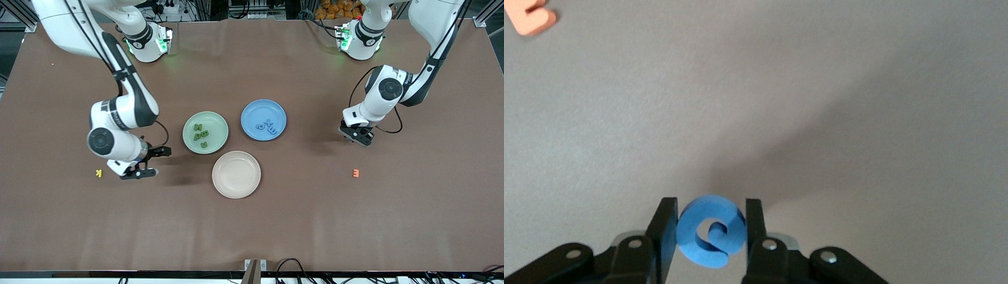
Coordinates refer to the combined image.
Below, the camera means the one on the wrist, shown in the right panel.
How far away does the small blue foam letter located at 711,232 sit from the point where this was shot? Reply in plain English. The distance between the lens and the small blue foam letter located at 711,232 is 15 centimetres.
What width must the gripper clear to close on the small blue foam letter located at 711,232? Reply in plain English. From the image, the width of the small blue foam letter located at 711,232 is estimated at 3 centimetres.
